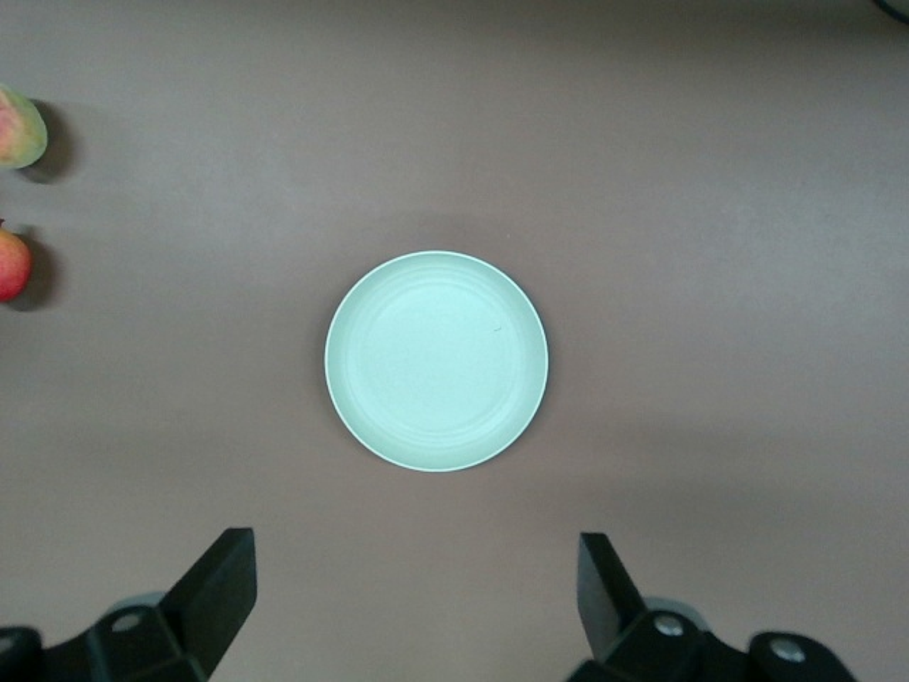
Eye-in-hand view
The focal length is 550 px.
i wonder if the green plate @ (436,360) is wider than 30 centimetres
No.

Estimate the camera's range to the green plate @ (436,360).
About 57.6 centimetres.

